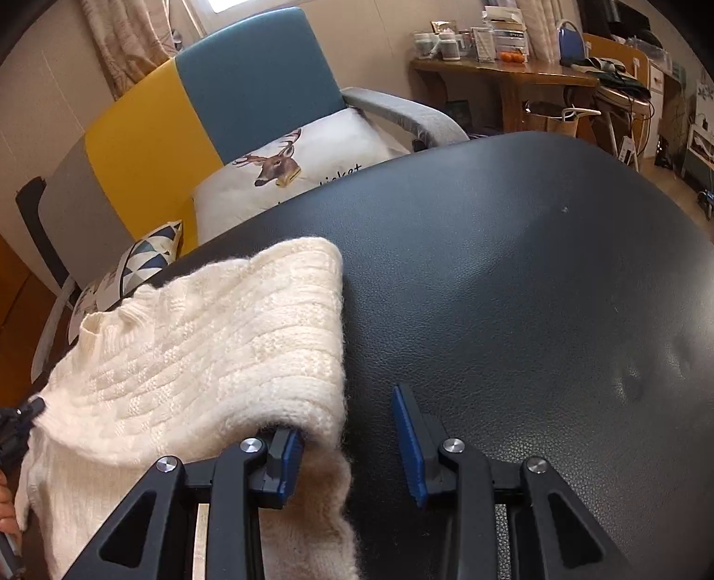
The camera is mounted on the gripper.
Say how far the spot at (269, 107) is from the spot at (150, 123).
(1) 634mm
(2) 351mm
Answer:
2
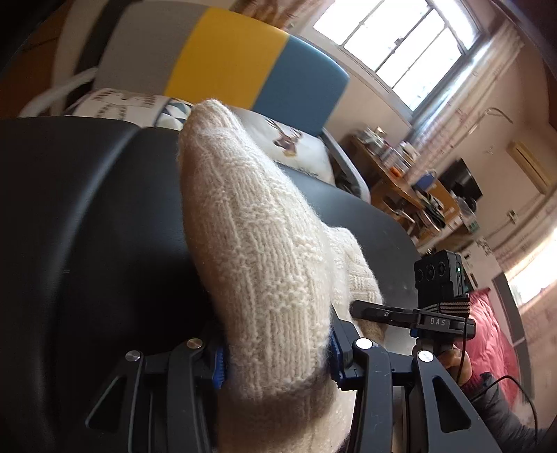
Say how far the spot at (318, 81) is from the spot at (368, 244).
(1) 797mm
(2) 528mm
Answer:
1
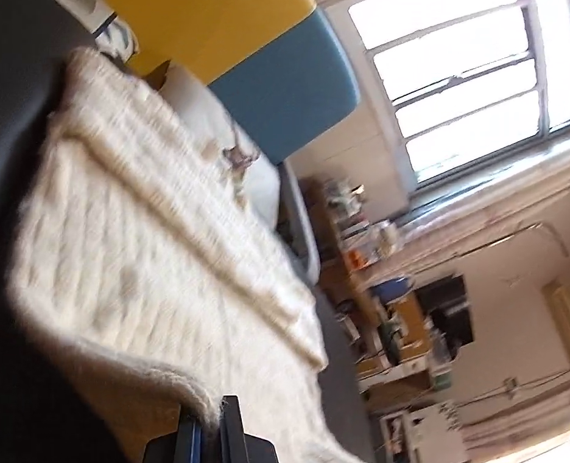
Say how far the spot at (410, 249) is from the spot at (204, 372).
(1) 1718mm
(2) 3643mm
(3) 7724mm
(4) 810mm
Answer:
1
